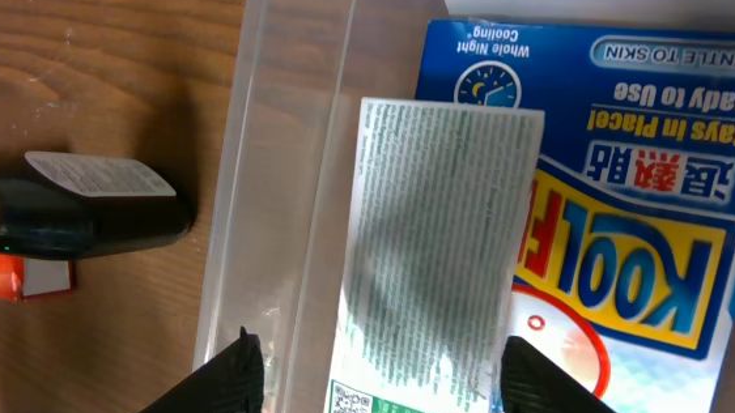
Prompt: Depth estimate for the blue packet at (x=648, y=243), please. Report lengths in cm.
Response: ~11.6 cm

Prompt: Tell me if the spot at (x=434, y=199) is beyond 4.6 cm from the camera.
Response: Yep

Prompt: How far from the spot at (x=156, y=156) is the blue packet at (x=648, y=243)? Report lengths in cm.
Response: ~22.2 cm

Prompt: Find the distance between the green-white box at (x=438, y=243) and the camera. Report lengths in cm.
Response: ~11.0 cm

